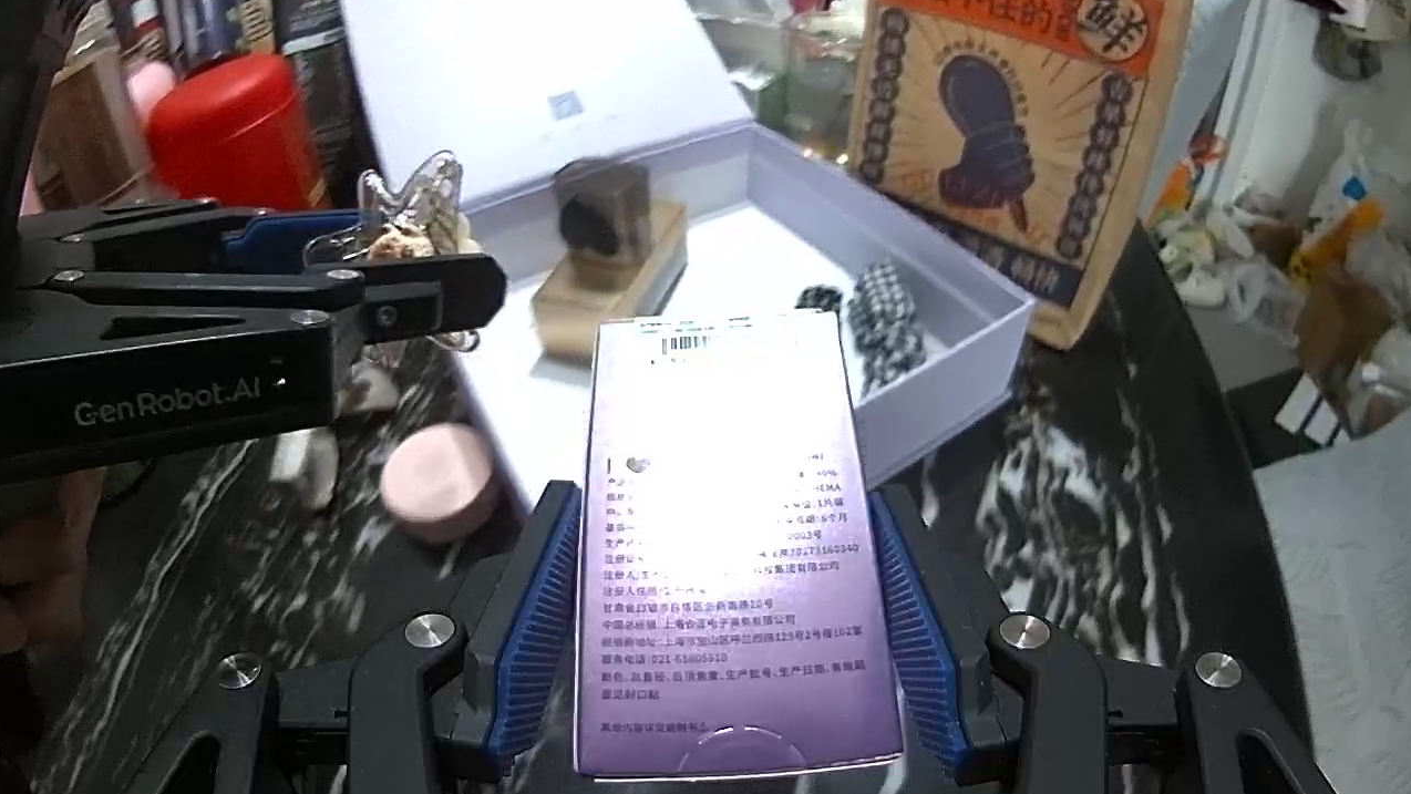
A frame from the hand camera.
Where along the depth axis is the small purple carton, counting from the camera in cm?
9.5
Set the gripper width for the small purple carton: how wide is it in cm?
4.8
For the box at pixel 523,33 and the brown paper bag at pixel 1028,23, which is farther from the camera?
box
